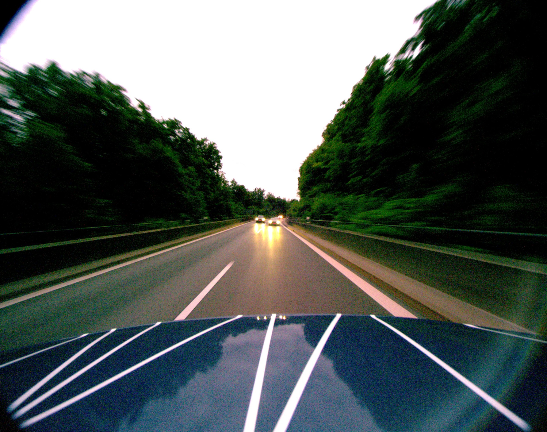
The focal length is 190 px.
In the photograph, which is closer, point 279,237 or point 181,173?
point 279,237

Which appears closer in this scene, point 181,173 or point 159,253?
point 159,253

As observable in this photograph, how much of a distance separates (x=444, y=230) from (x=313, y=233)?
283 inches

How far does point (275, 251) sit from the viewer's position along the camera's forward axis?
29.2ft

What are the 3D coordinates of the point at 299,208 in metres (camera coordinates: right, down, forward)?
(5.74, -2.24, 44.65)

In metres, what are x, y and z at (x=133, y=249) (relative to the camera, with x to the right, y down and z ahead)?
(-6.02, 1.34, 8.17)

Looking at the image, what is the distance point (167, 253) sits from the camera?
9016 millimetres

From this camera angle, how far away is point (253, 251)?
29.9 feet

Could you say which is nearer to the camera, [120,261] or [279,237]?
[120,261]

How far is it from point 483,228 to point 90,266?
1467 cm

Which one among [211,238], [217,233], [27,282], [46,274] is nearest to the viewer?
[27,282]

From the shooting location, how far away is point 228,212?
50061mm

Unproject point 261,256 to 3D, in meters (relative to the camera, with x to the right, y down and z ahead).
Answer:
(-0.53, 1.61, 8.03)

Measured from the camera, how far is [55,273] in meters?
5.26

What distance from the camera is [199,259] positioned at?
7.57m

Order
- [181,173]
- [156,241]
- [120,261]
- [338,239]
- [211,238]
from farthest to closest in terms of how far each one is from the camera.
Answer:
[181,173], [211,238], [156,241], [338,239], [120,261]

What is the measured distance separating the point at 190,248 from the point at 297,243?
5978 millimetres

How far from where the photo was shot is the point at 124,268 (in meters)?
6.52

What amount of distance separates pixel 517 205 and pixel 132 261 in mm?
15740

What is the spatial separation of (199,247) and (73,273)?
17.2ft

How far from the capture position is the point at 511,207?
7.77 meters

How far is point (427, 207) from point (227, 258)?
1073cm

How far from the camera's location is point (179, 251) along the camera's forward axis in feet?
30.6
